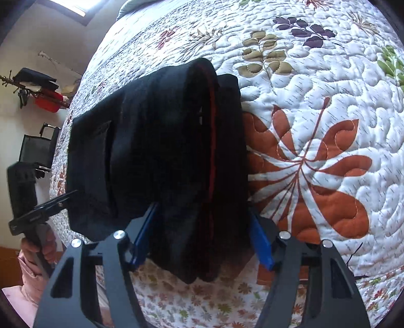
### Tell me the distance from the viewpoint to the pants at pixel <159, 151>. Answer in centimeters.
Looks like 11.0 centimeters.

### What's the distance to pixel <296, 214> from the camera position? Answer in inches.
3.7 inches.

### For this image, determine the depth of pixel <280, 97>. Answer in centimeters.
It's roughly 11.5 centimeters from the lens.

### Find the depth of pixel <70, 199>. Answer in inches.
6.7 inches, roughly.

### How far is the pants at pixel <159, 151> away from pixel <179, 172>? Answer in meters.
It's about 0.021 meters.

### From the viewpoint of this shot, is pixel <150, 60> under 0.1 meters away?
no

